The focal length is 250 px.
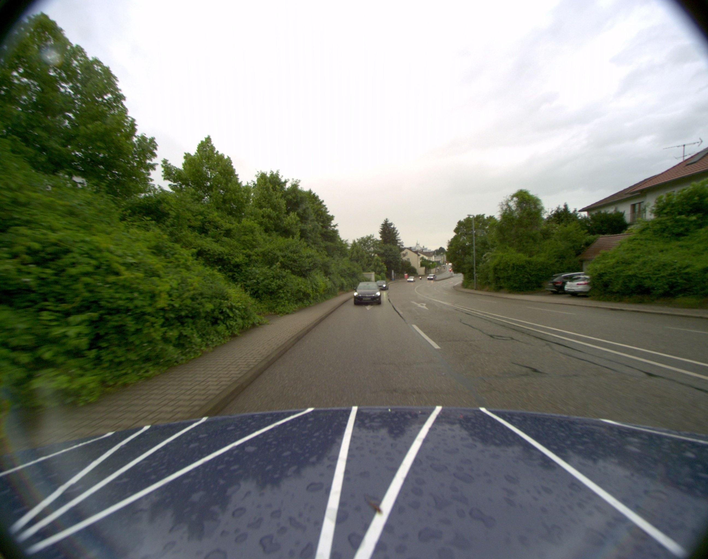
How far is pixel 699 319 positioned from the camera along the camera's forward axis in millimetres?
8939

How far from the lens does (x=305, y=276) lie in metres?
15.0

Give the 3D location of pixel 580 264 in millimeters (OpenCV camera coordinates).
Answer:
(19790, -1550, 21847)

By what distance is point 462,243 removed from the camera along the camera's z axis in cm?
4615

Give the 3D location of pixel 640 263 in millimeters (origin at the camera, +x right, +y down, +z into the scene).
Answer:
(14232, -927, 12406)

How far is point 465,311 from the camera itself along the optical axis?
12835mm

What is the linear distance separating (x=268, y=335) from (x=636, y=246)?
19.2m

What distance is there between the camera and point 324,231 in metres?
37.9

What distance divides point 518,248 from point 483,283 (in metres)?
6.64

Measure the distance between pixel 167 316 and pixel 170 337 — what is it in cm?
47

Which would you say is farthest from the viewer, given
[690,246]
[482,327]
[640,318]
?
[690,246]

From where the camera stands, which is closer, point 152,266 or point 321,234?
point 152,266

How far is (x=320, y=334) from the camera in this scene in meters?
7.90

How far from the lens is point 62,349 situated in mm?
2846

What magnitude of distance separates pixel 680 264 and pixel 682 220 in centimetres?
364

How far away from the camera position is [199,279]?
5.60 meters

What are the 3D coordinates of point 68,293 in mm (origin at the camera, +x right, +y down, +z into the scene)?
(-3844, 146, 3330)

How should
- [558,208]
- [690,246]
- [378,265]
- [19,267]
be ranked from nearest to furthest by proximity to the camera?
1. [19,267]
2. [690,246]
3. [558,208]
4. [378,265]

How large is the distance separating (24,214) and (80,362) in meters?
2.29

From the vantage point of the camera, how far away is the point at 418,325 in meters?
9.27

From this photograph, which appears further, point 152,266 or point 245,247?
point 245,247

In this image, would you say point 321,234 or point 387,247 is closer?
point 321,234

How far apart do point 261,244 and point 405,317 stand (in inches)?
350
